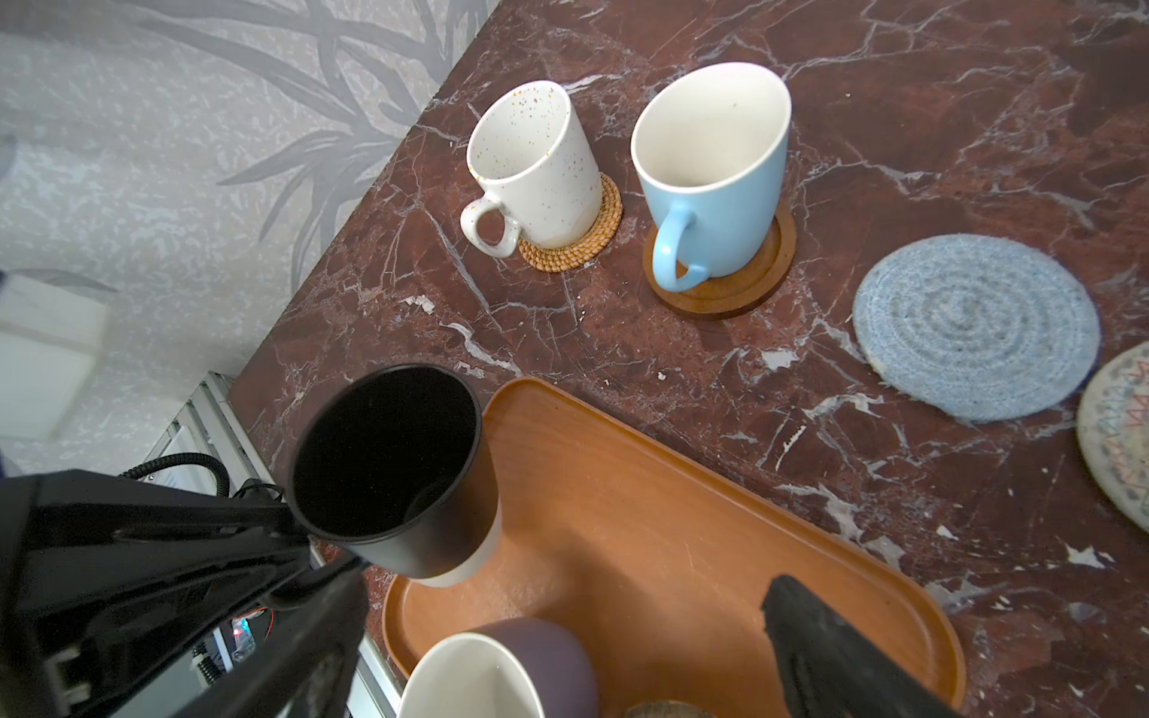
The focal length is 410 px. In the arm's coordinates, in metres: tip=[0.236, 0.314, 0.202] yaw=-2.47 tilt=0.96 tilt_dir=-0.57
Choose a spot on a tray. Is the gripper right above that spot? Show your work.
Tray: pixel (644, 551)
Spot straight below the gripper: (682, 569)
Gap right in the picture ≈ -0.024 m
Gap up in the picture ≈ 0.010 m
Picture right, in the arm's axes = (cos(yaw), sin(yaw)) = (cos(-2.47), sin(-2.47)) = (-0.783, -0.622)
Picture up, in the arm's axes = (-sin(yaw), cos(yaw)) = (0.622, -0.783)
Move = gap right * picture right + gap up * picture up = -0.024 * (-0.783, -0.622) + 0.010 * (0.622, -0.783) = (0.025, 0.007) m
Target = tip + move = (0.236, 0.314) + (0.025, 0.007) = (0.261, 0.321) m
Distance to move = sqrt(0.025^2 + 0.007^2) = 0.026 m
Lined up (within 0.02 m)? 0.026 >= 0.02, so no
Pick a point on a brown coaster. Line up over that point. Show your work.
Brown coaster: pixel (552, 260)
Spot straight below the gripper: (682, 569)
Gap right in the picture ≈ -0.087 m
Gap up in the picture ≈ 0.241 m
Picture right, in the arm's axes = (cos(yaw), sin(yaw)) = (cos(-2.47), sin(-2.47)) = (-0.783, -0.622)
Picture up, in the arm's axes = (-sin(yaw), cos(yaw)) = (0.622, -0.783)
Move = gap right * picture right + gap up * picture up = -0.087 * (-0.783, -0.622) + 0.241 * (0.622, -0.783) = (0.218, -0.135) m
Target = tip + move = (0.236, 0.314) + (0.218, -0.135) = (0.454, 0.179) m
Distance to move = sqrt(0.218^2 + (-0.135)^2) = 0.256 m
Lined up before moving (within 0.02 m)? 0.256 >= 0.02, so no
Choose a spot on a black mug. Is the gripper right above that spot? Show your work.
Black mug: pixel (361, 469)
Spot straight below the gripper: (682, 569)
Gap right in the picture ≈ -0.146 m
Gap up in the picture ≈ 0.048 m
Picture right, in the arm's axes = (cos(yaw), sin(yaw)) = (cos(-2.47), sin(-2.47)) = (-0.783, -0.622)
Picture up, in the arm's axes = (-sin(yaw), cos(yaw)) = (0.622, -0.783)
Move = gap right * picture right + gap up * picture up = -0.146 * (-0.783, -0.622) + 0.048 * (0.622, -0.783) = (0.144, 0.053) m
Target = tip + move = (0.236, 0.314) + (0.144, 0.053) = (0.380, 0.367) m
Distance to move = sqrt(0.144^2 + 0.053^2) = 0.153 m
Lined up (within 0.02 m)? 0.153 >= 0.02, so no
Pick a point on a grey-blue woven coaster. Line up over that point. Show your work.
Grey-blue woven coaster: pixel (975, 318)
Spot straight below the gripper: (682, 569)
Gap right in the picture ≈ 0.180 m
Gap up in the picture ≈ 0.124 m
Picture right, in the arm's axes = (cos(yaw), sin(yaw)) = (cos(-2.47), sin(-2.47)) = (-0.783, -0.622)
Picture up, in the arm's axes = (-sin(yaw), cos(yaw)) = (0.622, -0.783)
Move = gap right * picture right + gap up * picture up = 0.180 * (-0.783, -0.622) + 0.124 * (0.622, -0.783) = (-0.064, -0.209) m
Target = tip + move = (0.236, 0.314) + (-0.064, -0.209) = (0.172, 0.105) m
Distance to move = sqrt((-0.064)^2 + (-0.209)^2) = 0.219 m
Lined up before moving (within 0.02 m)? 0.219 >= 0.02, so no
